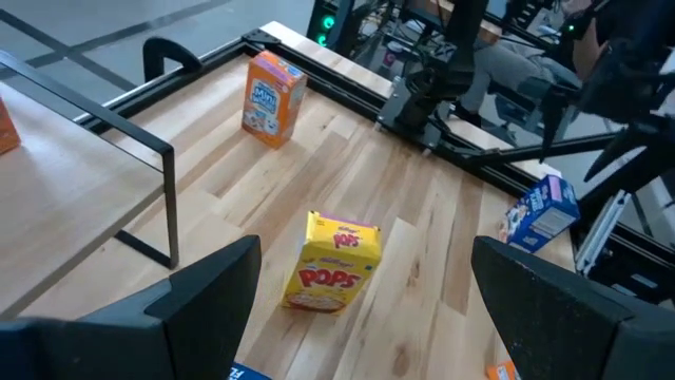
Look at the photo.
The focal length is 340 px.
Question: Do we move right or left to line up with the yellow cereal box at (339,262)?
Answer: I'd say left.

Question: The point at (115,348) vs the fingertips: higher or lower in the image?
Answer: In the image, the point at (115,348) appears lower than the fingertips.

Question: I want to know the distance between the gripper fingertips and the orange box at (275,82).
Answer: Something like 0.404 m.

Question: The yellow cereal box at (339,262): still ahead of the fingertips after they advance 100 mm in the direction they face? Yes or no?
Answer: yes

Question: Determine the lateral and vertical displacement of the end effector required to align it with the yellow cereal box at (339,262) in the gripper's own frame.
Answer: Shift 0.011 m to the left and 0.113 m down.

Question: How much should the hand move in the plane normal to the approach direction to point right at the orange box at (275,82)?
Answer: In the tool frame, pointing the fingers straight at the orange box at (275,82) calls for a shift of 0.098 m to the left and 0.038 m up.

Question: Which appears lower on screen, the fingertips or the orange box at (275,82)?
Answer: The fingertips are lower in the frame.

